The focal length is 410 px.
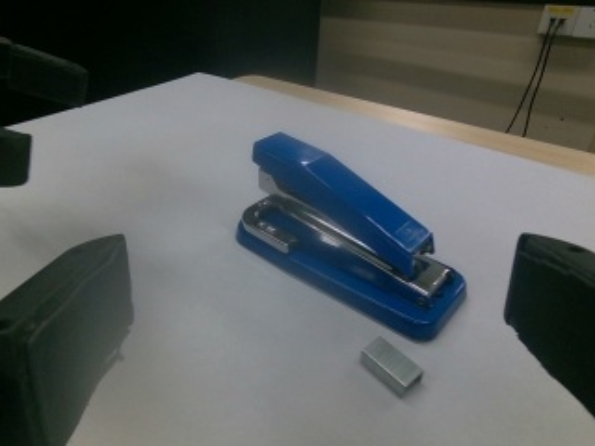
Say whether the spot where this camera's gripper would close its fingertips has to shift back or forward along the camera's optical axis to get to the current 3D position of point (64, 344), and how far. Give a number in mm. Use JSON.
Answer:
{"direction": "back", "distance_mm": 49}

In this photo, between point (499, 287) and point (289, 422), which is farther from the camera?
point (499, 287)

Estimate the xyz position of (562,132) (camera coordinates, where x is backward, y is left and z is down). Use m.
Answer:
(-1.268, -0.816, -0.278)

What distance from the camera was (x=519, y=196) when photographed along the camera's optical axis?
29.5 cm

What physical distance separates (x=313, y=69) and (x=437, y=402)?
130.0 centimetres

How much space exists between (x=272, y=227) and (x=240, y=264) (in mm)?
29

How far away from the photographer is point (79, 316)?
0.07 metres

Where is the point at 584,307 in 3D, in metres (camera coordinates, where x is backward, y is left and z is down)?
(-0.070, -0.049, 0.014)

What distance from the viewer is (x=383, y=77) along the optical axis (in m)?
1.50

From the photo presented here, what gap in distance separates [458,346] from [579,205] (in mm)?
169

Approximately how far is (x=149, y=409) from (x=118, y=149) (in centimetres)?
27.8

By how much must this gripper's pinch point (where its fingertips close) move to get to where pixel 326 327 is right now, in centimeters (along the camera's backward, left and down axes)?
(-8.5, -0.9, 4.5)

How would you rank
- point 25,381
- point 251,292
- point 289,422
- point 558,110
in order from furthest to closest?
point 558,110 > point 251,292 > point 289,422 > point 25,381

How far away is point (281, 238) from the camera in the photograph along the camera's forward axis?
232mm

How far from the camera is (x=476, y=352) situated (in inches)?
7.30

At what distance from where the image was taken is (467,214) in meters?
0.28

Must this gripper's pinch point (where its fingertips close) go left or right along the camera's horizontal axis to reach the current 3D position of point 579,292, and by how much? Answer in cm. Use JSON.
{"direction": "right", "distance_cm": 4.4}

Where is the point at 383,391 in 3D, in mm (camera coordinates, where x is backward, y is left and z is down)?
(-170, -36, 70)

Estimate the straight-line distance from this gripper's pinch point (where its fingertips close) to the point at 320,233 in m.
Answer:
0.11

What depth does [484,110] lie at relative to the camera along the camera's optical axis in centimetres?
135.2

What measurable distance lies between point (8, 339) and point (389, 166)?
312 mm

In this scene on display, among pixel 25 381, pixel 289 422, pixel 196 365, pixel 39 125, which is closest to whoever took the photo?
pixel 25 381

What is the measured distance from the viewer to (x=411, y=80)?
1444 mm

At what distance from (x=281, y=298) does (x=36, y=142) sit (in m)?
0.33

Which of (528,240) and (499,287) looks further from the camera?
(499,287)

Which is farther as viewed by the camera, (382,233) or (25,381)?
(382,233)

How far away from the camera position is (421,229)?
0.656ft
